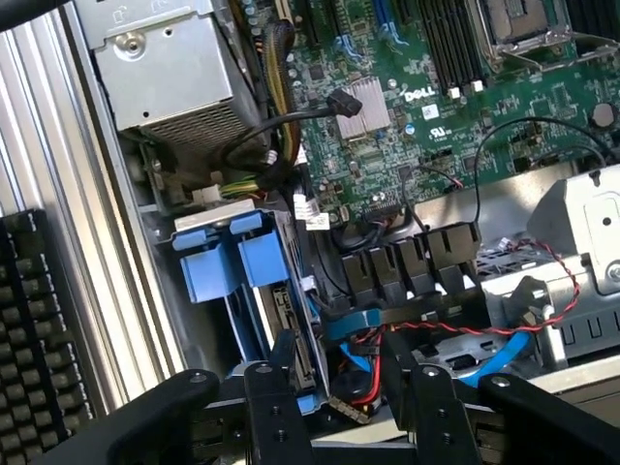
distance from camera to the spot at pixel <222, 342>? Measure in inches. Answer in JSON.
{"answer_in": 10.1}
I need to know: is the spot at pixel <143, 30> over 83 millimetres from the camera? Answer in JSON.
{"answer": true}
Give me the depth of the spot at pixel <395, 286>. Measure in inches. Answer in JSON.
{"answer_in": 10.7}
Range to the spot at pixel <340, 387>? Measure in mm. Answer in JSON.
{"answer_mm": 237}
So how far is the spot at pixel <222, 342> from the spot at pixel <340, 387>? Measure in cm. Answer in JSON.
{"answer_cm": 8.4}
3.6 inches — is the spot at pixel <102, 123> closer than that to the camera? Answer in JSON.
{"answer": false}
